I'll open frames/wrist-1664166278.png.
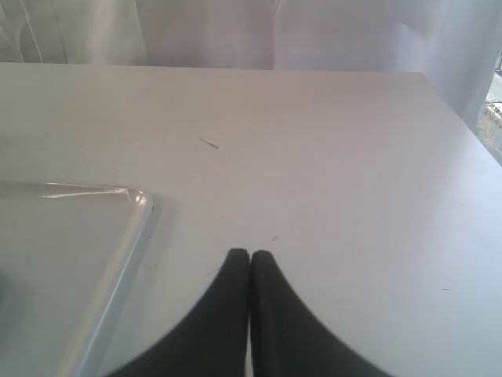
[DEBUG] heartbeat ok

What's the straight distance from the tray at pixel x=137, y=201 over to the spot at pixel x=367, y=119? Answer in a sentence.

The tray at pixel x=137, y=201 and the spot at pixel x=367, y=119 sit about 33.8 cm from each other.

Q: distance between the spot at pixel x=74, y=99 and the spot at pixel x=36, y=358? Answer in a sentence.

The straight-line distance between the spot at pixel x=74, y=99 and the spot at pixel x=36, y=358 is 44.3 cm.

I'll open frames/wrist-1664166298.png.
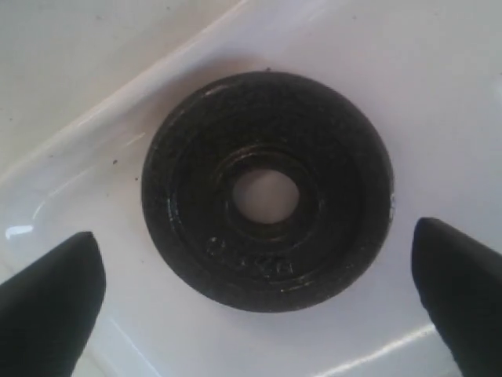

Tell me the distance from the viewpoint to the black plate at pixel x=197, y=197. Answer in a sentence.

Along the camera's viewing axis, the black plate at pixel x=197, y=197 is 14.1 cm out.

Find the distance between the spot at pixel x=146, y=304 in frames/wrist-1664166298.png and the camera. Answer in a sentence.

The spot at pixel x=146, y=304 in frames/wrist-1664166298.png is at a depth of 16.6 cm.

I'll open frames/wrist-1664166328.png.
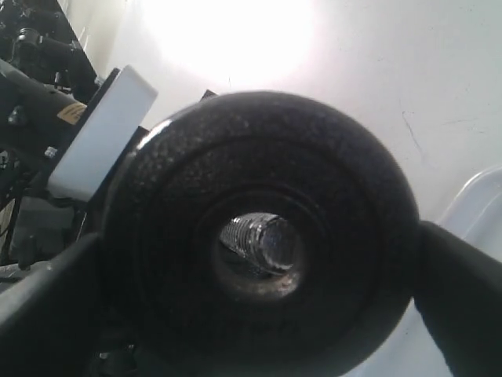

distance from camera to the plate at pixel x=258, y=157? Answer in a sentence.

Measured from the camera, the plate at pixel x=258, y=157 is 9.2 cm away.

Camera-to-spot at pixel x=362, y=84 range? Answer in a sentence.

The camera's distance to the spot at pixel x=362, y=84 comes out to 31.4 cm.

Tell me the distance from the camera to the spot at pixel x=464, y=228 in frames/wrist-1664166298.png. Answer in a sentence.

The spot at pixel x=464, y=228 in frames/wrist-1664166298.png appears at a camera distance of 15.5 cm.

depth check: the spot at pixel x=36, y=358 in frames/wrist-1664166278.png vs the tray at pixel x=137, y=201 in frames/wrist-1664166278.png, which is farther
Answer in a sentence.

Between the spot at pixel x=36, y=358 in frames/wrist-1664166278.png and the tray at pixel x=137, y=201 in frames/wrist-1664166278.png, the object deeper in the scene is the tray at pixel x=137, y=201 in frames/wrist-1664166278.png.

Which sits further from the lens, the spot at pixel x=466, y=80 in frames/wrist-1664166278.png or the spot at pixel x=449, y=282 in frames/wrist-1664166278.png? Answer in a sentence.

Ranking the spot at pixel x=449, y=282 in frames/wrist-1664166278.png and the spot at pixel x=466, y=80 in frames/wrist-1664166278.png by depth, the farther comes out as the spot at pixel x=466, y=80 in frames/wrist-1664166278.png.

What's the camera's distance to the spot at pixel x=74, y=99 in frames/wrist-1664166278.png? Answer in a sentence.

The estimated depth of the spot at pixel x=74, y=99 in frames/wrist-1664166278.png from the camera is 61.3 cm.

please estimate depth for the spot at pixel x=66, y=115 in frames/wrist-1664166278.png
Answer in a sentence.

Looking through the camera, the spot at pixel x=66, y=115 in frames/wrist-1664166278.png is about 56.9 cm away.

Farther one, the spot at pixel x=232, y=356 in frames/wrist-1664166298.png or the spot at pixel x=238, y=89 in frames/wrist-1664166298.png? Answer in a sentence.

Comparing the spot at pixel x=232, y=356 in frames/wrist-1664166298.png with the spot at pixel x=238, y=89 in frames/wrist-1664166298.png, the object at greater depth is the spot at pixel x=232, y=356 in frames/wrist-1664166298.png.

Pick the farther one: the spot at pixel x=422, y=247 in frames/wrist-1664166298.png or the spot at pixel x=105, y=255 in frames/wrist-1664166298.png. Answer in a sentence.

When the spot at pixel x=422, y=247 in frames/wrist-1664166298.png and the spot at pixel x=105, y=255 in frames/wrist-1664166298.png are compared by camera distance, the farther is the spot at pixel x=105, y=255 in frames/wrist-1664166298.png.

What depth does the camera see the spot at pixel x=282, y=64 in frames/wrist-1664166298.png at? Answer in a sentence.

Along the camera's viewing axis, the spot at pixel x=282, y=64 in frames/wrist-1664166298.png is 14.4 cm out.

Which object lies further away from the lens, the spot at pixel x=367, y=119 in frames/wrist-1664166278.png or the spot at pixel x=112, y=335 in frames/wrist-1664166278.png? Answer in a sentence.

Between the spot at pixel x=367, y=119 in frames/wrist-1664166278.png and the spot at pixel x=112, y=335 in frames/wrist-1664166278.png, the more distant from the lens is the spot at pixel x=367, y=119 in frames/wrist-1664166278.png.

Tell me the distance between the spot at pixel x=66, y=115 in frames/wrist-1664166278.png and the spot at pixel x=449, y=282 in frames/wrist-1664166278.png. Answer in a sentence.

From the spot at pixel x=66, y=115 in frames/wrist-1664166278.png to the spot at pixel x=449, y=282 in frames/wrist-1664166278.png it is 52.8 cm.

